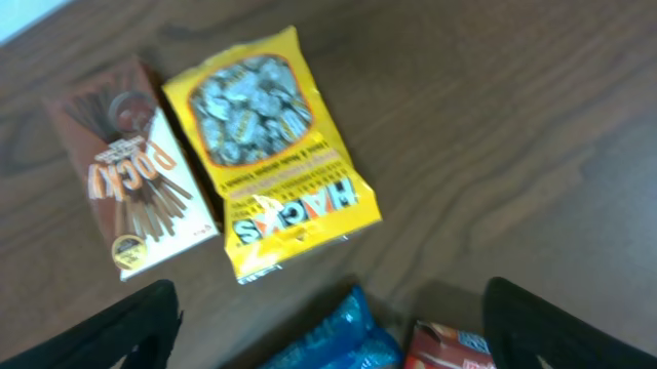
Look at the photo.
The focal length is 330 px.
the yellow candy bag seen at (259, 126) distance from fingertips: 169 mm.
